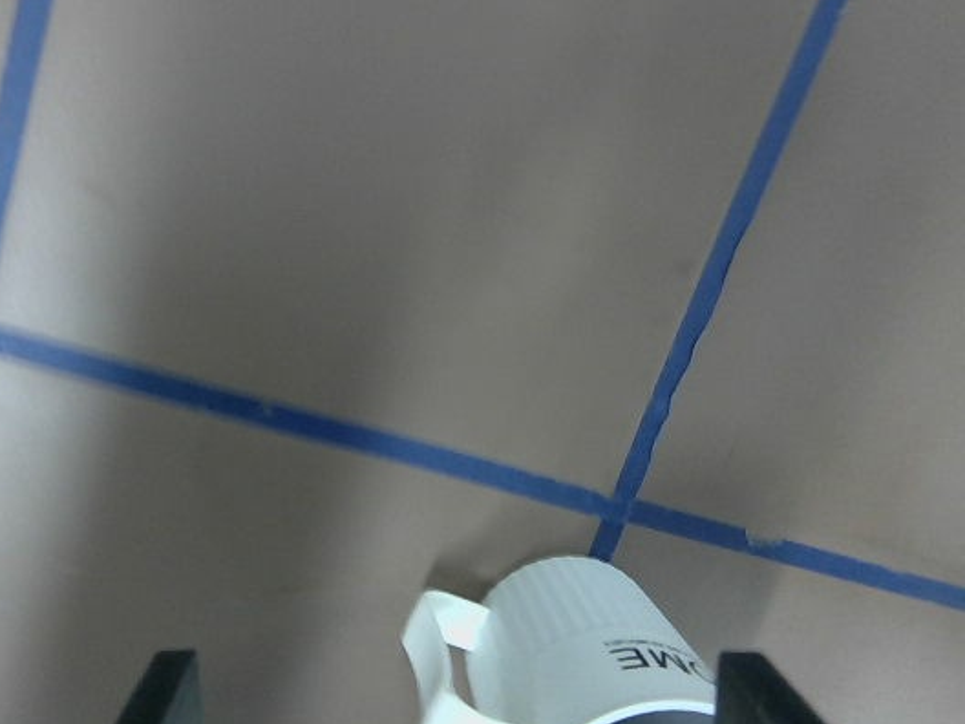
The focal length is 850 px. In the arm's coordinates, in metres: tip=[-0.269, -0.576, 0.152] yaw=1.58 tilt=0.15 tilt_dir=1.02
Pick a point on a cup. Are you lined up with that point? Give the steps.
Cup: pixel (593, 695)
Spot straight below the gripper: (367, 447)
Gap right in the picture ≈ 0.056 m
Gap up in the picture ≈ -0.056 m
Picture right, in the arm's axes = (cos(yaw), sin(yaw)) = (cos(1.58), sin(1.58)) = (-0.009, 1.000)
Picture up, in the arm's axes = (-sin(yaw), cos(yaw)) = (-1.000, -0.009)
Move = gap right × picture right + gap up × picture up = 0.056 × (-0.009, 1.000) + (-0.056) × (-1.000, -0.009) = (0.055, 0.057) m
Target = tip + move = (-0.269, -0.576) + (0.055, 0.057) = (-0.214, -0.519) m
Distance to move = √(0.055² + 0.057²) = 0.079 m
Lined up (within 0.02 m)? 0.079 ≥ 0.02, so no
